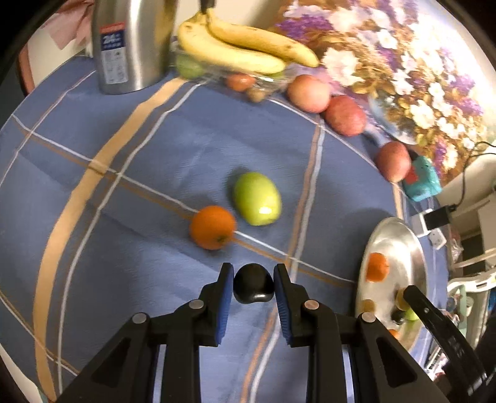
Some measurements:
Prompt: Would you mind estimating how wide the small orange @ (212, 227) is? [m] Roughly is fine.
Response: 0.04 meters

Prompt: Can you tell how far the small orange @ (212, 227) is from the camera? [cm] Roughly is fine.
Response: Estimated at 14 centimeters.

